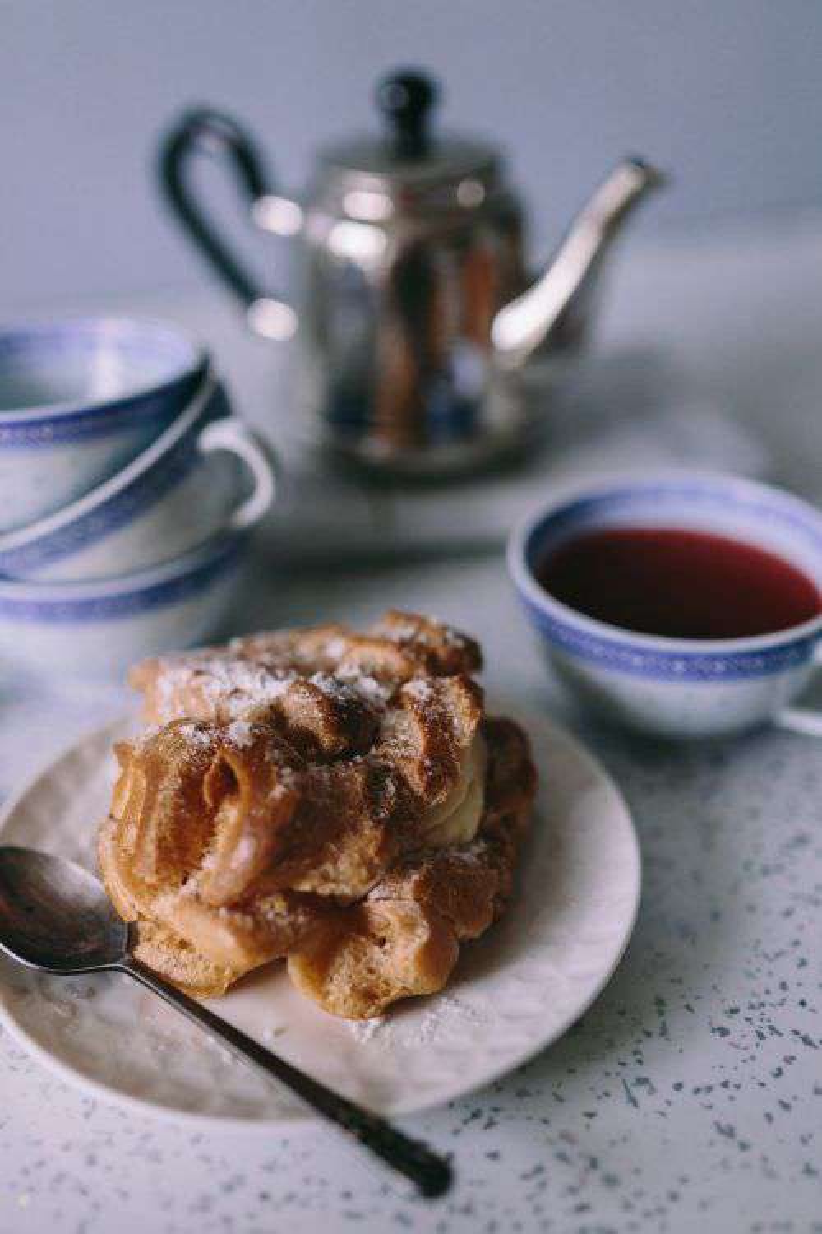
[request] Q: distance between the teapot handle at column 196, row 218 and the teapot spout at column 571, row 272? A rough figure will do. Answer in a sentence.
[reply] Measured point to point, the teapot handle at column 196, row 218 and the teapot spout at column 571, row 272 are 151 mm apart.
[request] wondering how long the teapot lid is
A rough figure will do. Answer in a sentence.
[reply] In real life, the teapot lid is about 67 mm long.
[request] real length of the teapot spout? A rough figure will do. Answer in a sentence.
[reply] End to end, the teapot spout spans about 95 mm.
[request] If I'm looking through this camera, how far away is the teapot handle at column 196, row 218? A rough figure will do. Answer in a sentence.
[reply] The teapot handle at column 196, row 218 appears at a camera distance of 724 mm.
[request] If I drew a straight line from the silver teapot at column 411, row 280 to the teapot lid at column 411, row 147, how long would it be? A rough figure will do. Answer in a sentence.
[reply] The segment joining the silver teapot at column 411, row 280 and the teapot lid at column 411, row 147 has a length of 55 mm.
